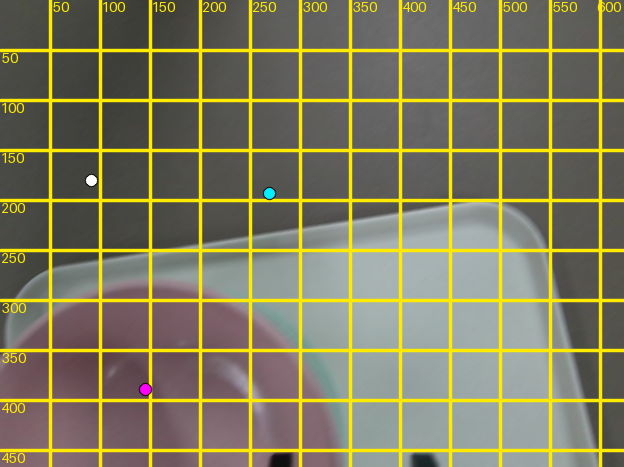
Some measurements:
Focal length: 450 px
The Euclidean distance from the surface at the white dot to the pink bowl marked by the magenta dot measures 0.134 metres.
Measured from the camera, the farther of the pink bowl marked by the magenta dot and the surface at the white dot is the surface at the white dot.
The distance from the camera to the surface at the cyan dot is 0.275 metres.
